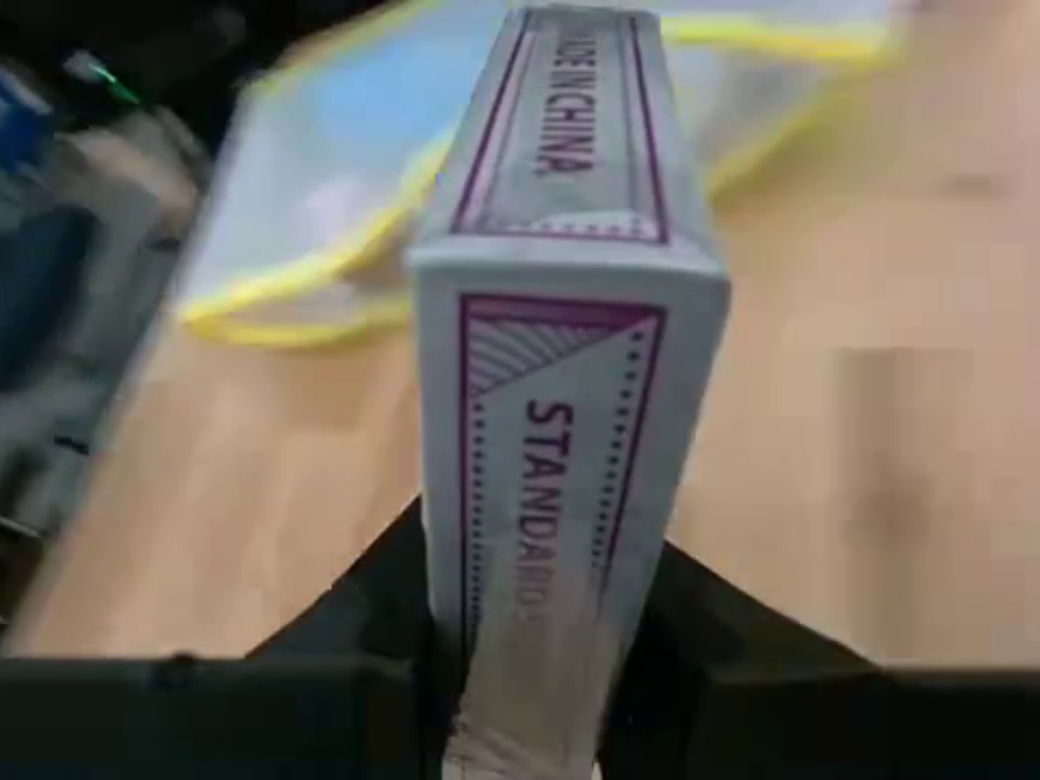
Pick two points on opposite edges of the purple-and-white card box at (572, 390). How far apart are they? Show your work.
Actual span ≈ 2.0 cm
Edge pixels: (420, 399), (708, 382)
Span in pixels = √((708 − 420)² + (399 − 382)²) = 289 px
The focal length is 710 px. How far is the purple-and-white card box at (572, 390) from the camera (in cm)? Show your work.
Distance from the camera = focal length × actual span / span in pixels = 710 × 2.0 / 289 = 4.9 cm
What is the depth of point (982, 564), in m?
0.173
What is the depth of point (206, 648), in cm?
28.1
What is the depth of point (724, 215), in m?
0.266
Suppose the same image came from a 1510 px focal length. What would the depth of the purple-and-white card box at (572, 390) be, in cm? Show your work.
Distance from the camera = focal length × actual span / span in pixels = 1510 × 2.0 / 289 = 10.4 cm
